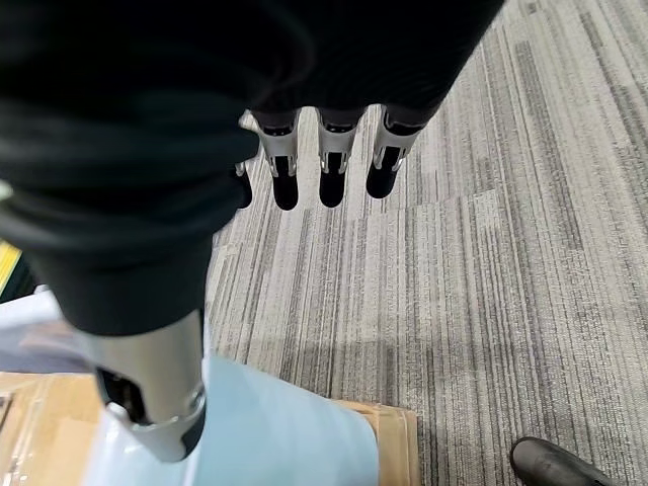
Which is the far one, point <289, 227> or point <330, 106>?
point <289, 227>
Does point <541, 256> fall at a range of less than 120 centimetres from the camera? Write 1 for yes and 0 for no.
1
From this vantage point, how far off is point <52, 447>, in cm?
roughly 14.9 centimetres
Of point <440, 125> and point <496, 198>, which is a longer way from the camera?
point <440, 125>
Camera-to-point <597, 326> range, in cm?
roughly 43.2 centimetres
